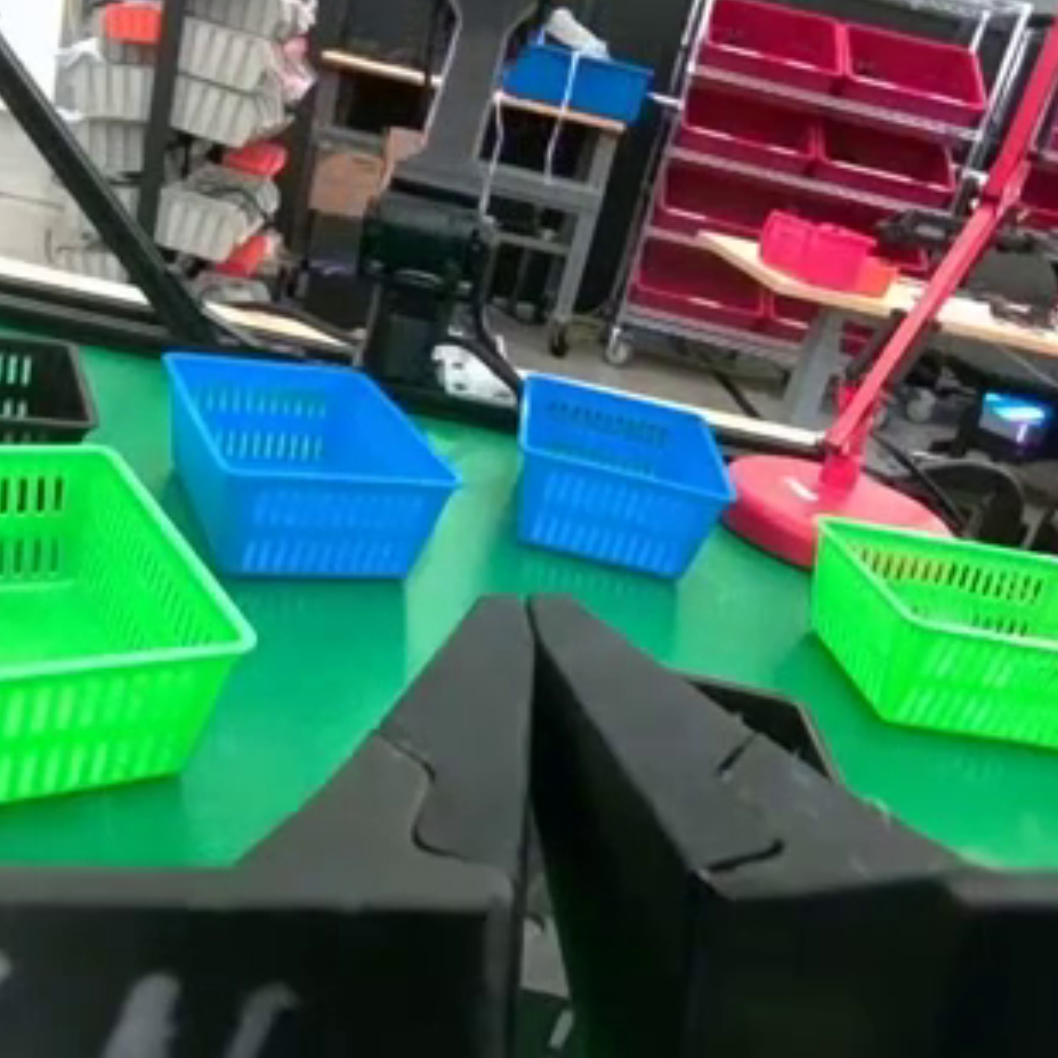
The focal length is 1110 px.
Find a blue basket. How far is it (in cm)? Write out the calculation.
Pixel: (624, 494)
Endpoints: (526, 456), (725, 506)
Apparent span = sqrt((725 - 526)^2 + (506 - 456)^2) = 205 px
Physical span: about 10.3 cm
Depth = focal length * physical span / apparent span = 1110 * 10.3 / 205 = 55.8 cm
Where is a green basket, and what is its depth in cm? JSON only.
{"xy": [1, 597], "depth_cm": 42.4}
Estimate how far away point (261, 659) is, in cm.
42.9
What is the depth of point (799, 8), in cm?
413.5
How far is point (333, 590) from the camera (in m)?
0.497
